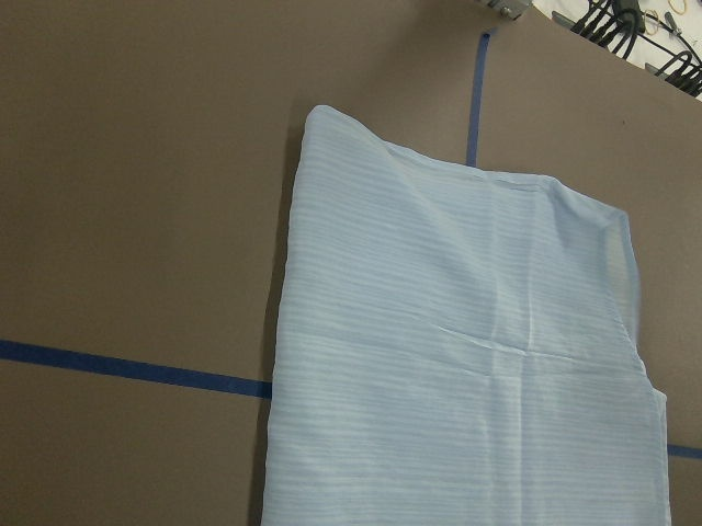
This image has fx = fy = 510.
From where this photo was taken, how far away is pixel (105, 143)? Reply in plain English. Around 317 millimeters.
is pixel (620, 486) further away than 300 millimeters from cam Yep
700 millimeters — is pixel (212, 255) closer than that to the camera? Yep
I want to know how far pixel (169, 333) is from the camera. Reply in plain English. It's 310 millimeters away.
Taking 500 millimeters as the threshold, is pixel (339, 278) beyond it from the camera? Nope
Q: distance between pixel (212, 255) and pixel (49, 382)? Reply in plain English. Straight line: 115 millimeters.
